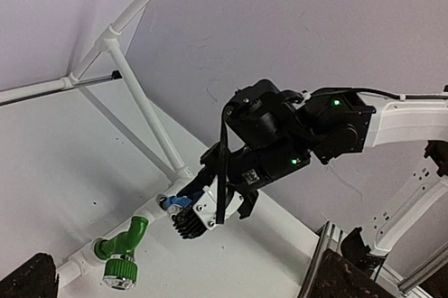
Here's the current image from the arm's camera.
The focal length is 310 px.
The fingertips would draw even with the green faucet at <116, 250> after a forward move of 0.170 m.
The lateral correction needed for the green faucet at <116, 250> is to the left.
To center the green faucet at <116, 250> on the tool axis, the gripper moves 0.087 m left and 0.200 m down.
